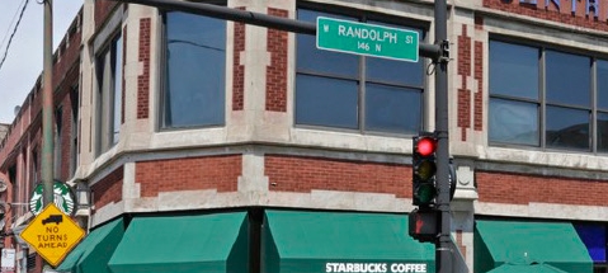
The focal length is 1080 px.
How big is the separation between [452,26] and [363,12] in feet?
6.52

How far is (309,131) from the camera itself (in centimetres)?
1957

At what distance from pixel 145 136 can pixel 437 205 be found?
6718 mm

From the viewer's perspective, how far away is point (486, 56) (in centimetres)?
2157

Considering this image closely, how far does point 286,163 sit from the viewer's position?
759 inches

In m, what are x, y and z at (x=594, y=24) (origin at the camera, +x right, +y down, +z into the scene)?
(6.31, -2.44, 23.06)

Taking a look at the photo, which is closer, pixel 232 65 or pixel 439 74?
pixel 439 74

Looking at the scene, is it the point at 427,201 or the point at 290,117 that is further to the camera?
the point at 290,117

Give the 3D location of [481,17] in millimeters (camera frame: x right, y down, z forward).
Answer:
(3575, -2409, 21584)

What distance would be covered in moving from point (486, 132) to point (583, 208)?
2.97 metres

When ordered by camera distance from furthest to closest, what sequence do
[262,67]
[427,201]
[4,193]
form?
[4,193], [262,67], [427,201]

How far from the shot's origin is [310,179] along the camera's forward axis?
19.5 metres

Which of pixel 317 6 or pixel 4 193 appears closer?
pixel 317 6

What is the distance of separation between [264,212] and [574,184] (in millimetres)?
7316

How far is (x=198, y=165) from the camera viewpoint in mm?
19459

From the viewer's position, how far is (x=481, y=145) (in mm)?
21291

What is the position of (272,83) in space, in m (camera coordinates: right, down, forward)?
(-0.55, -0.95, 19.36)

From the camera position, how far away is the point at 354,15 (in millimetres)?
20378

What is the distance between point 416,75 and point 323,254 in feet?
15.1

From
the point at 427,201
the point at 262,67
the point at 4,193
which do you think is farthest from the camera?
the point at 4,193

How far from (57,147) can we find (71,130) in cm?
357

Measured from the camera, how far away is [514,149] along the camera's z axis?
2186cm

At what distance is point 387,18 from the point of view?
20.7 metres
